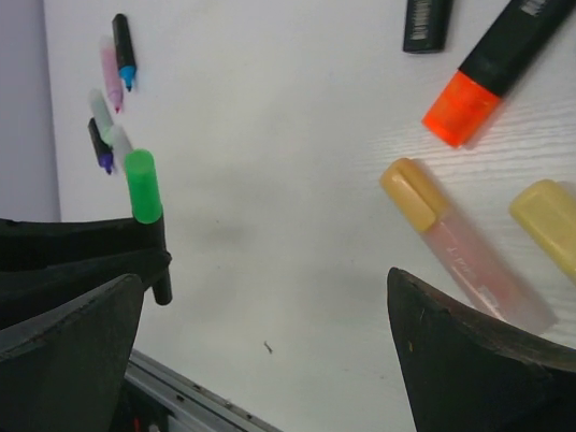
Right now, the translucent highlighter at x=497, y=292 is 13.0 cm from the gripper tips.
Aligning the TCP with the orange cap at x=465, y=103 requires a shift to the right.
The green pen cap at x=143, y=187 is located 10.4 cm from the end effector's fingertips.
